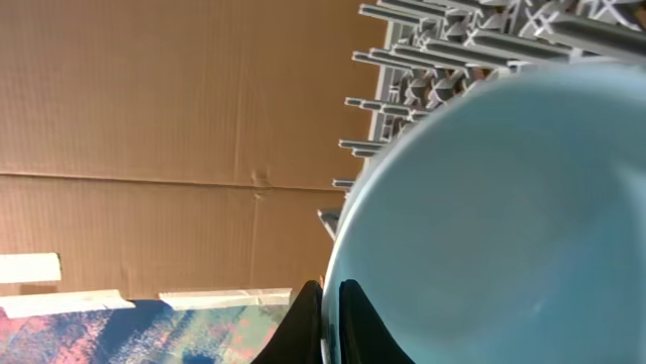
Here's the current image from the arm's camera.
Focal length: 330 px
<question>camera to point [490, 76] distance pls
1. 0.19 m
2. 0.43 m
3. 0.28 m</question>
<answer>3</answer>
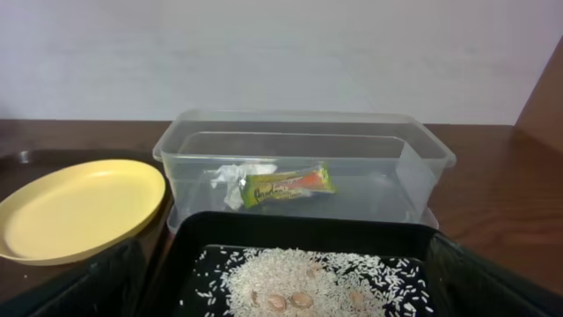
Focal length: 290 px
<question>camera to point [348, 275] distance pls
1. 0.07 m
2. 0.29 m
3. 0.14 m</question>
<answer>2</answer>
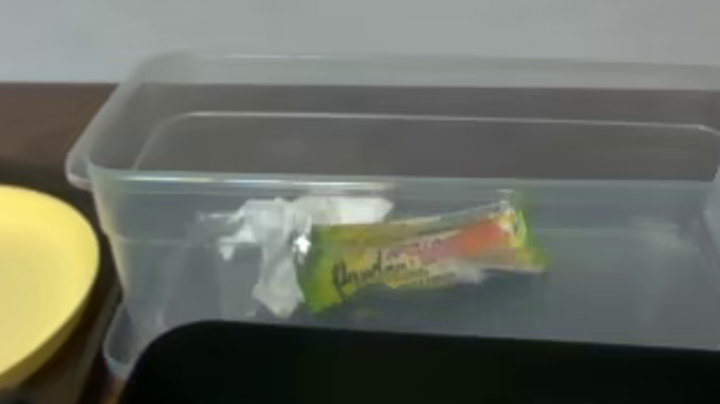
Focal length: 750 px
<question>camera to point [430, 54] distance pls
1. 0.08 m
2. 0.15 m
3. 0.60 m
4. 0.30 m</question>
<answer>3</answer>
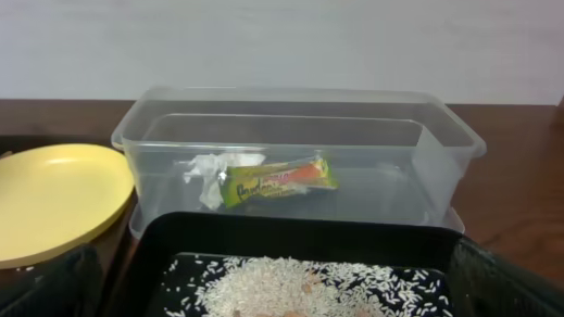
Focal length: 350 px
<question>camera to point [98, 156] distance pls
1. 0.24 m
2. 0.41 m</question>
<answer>2</answer>
